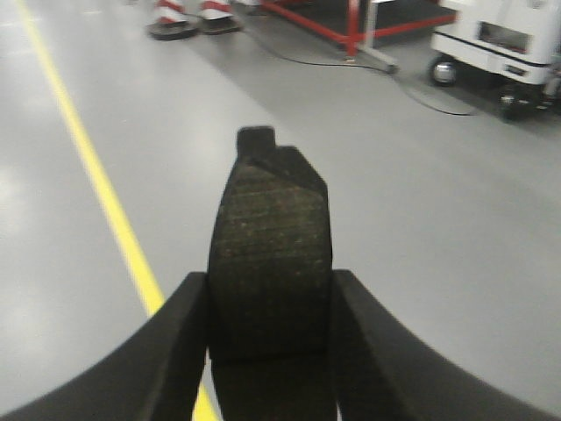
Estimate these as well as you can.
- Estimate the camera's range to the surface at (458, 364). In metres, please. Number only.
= 1.207
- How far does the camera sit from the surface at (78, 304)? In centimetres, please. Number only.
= 138.2
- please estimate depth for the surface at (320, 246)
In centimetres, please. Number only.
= 11.0
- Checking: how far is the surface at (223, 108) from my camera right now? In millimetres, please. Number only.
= 2527
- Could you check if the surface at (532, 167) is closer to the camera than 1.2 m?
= No
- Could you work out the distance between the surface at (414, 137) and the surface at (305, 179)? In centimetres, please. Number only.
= 226.8
